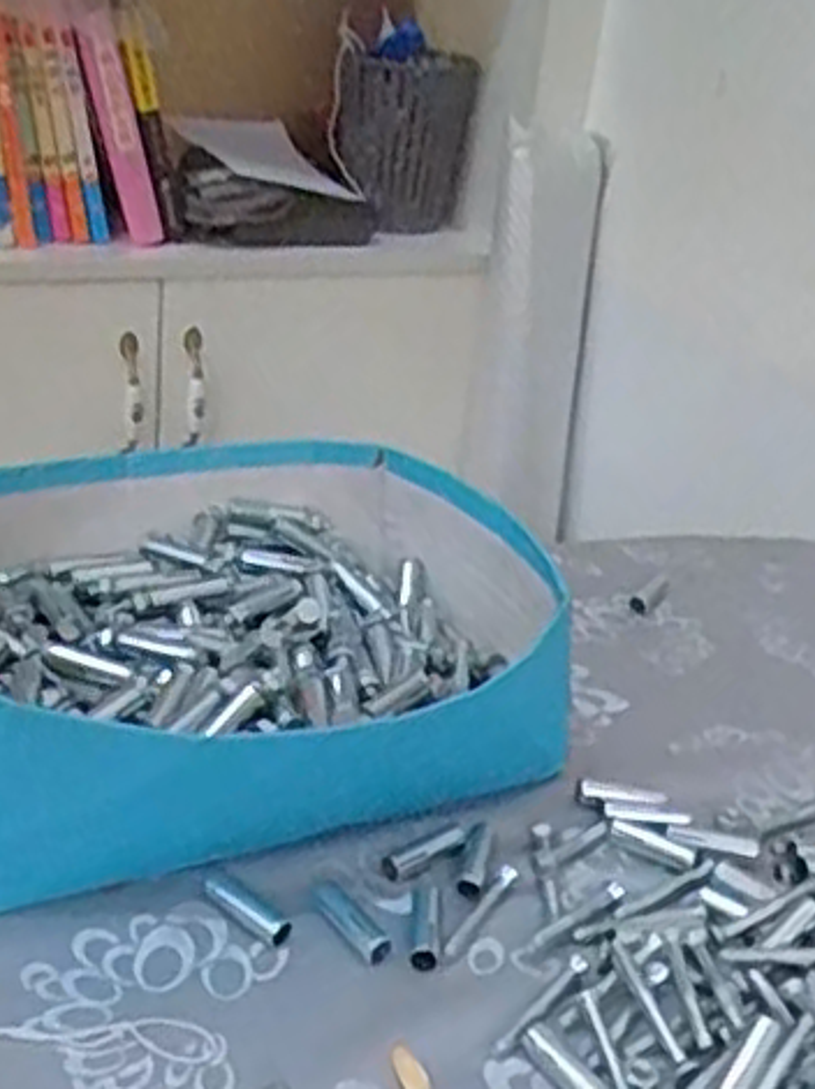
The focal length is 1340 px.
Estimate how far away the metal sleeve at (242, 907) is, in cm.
52.2
